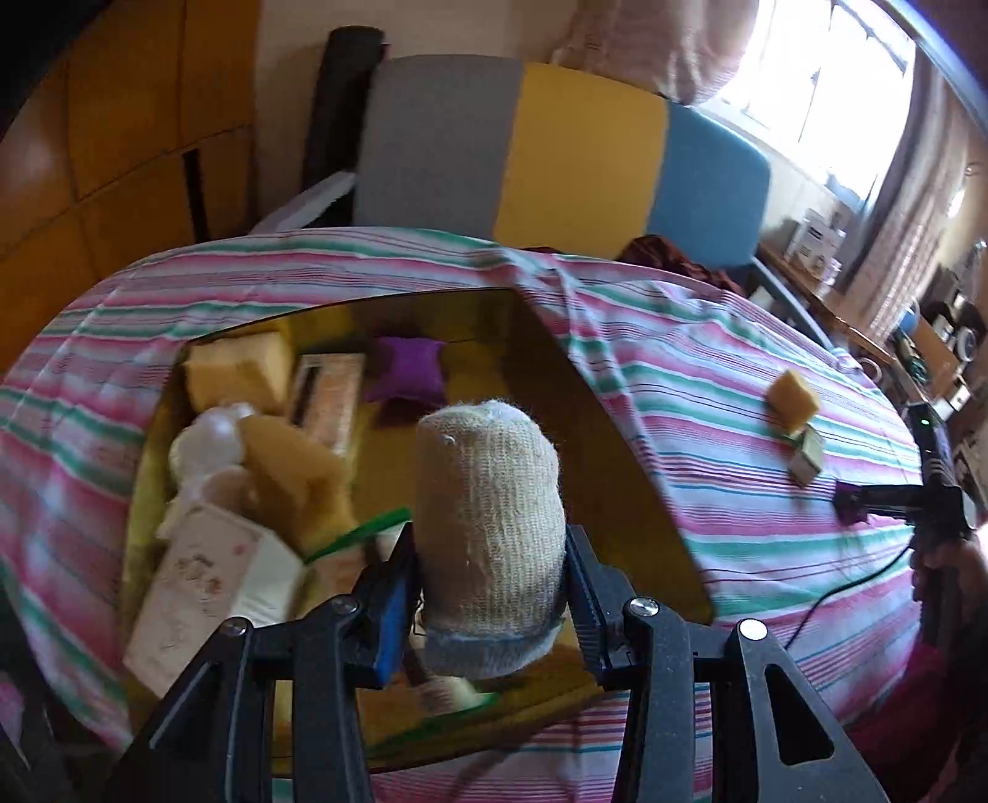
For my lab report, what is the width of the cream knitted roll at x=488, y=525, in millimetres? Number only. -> 41
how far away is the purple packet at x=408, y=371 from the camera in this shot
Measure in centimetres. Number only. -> 25.2
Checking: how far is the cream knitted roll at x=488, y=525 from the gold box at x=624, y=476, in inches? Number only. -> 5.4
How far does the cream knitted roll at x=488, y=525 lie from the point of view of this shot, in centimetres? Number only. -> 9.1
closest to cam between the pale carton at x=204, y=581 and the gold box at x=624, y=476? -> pale carton
